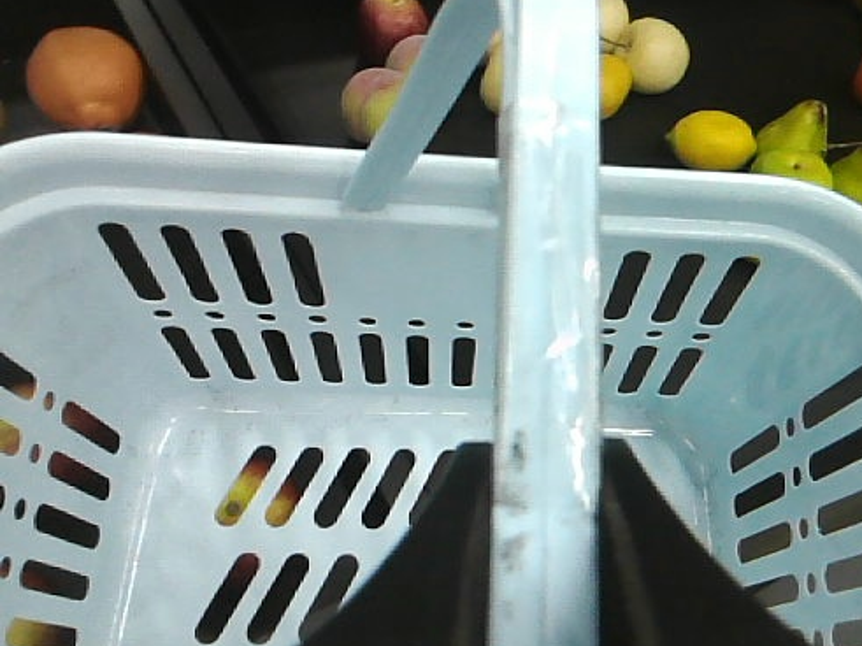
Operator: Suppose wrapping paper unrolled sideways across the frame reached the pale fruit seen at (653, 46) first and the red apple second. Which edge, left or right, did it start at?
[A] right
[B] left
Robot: [A] right
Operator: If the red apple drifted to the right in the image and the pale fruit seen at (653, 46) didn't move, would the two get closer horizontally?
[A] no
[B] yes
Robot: [B] yes
